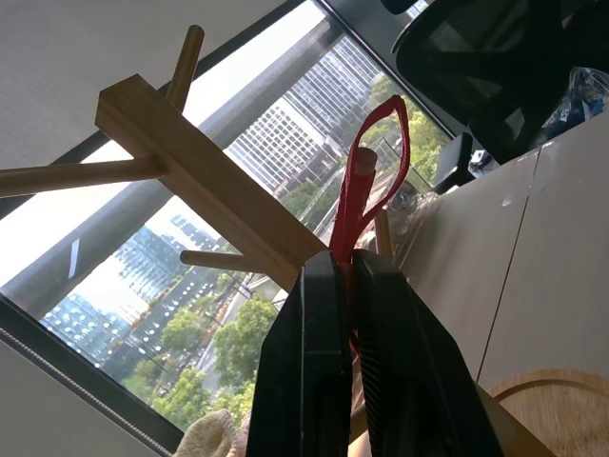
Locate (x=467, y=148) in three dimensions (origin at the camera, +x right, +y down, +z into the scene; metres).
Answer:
(0.417, -0.210, 0.950)

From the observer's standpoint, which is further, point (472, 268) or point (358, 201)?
point (472, 268)

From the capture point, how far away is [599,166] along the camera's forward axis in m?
0.374

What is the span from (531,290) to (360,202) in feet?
0.980

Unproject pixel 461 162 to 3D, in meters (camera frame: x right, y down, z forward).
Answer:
(0.392, -0.169, 0.926)

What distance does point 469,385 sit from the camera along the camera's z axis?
62 mm

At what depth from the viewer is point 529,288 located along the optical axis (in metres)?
0.329

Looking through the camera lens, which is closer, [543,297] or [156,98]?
[156,98]

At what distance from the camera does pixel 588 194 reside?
1.169 ft

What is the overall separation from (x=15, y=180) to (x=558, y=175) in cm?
48.7

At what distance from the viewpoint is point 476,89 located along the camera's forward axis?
0.910m

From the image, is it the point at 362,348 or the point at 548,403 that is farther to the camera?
the point at 548,403

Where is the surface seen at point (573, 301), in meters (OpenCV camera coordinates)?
(0.205, 0.054, 0.281)

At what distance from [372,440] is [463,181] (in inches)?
37.42

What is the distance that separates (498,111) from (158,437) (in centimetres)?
105.1

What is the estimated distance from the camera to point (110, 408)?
2.241 ft

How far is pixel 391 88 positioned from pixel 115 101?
1.433m

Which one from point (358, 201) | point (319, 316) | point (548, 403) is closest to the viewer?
point (319, 316)

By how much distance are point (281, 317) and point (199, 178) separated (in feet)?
0.319

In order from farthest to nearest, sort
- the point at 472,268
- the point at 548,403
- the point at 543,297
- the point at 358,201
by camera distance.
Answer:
the point at 472,268, the point at 543,297, the point at 548,403, the point at 358,201

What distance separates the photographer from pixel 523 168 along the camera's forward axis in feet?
1.626

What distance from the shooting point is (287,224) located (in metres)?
0.162

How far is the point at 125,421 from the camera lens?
68.4 centimetres
